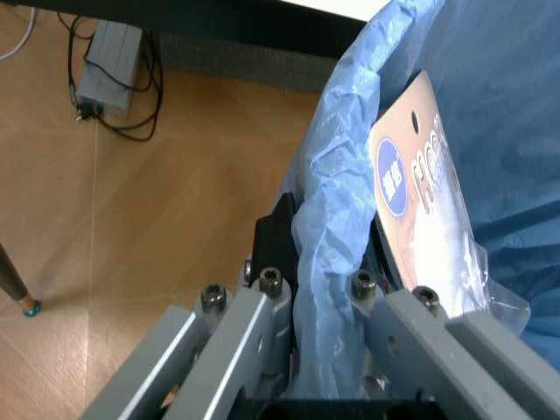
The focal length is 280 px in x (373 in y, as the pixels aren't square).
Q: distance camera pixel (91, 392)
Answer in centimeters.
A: 63.9 cm.
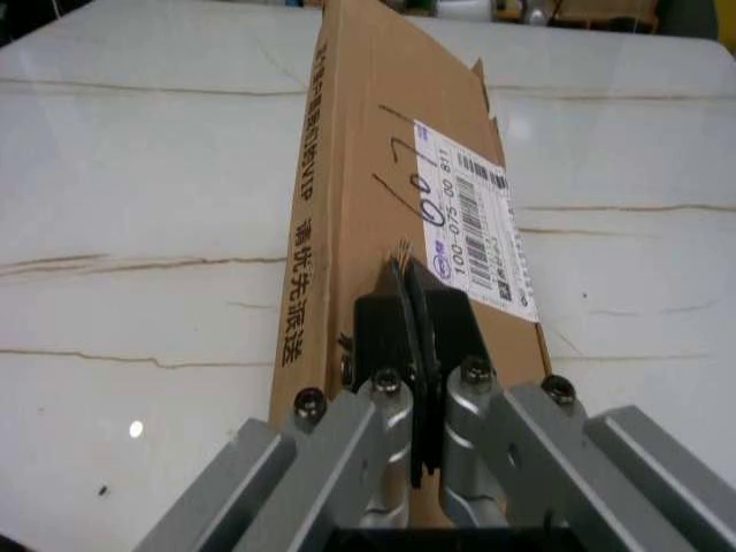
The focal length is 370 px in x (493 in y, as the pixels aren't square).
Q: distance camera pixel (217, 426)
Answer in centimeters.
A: 26.2 cm.
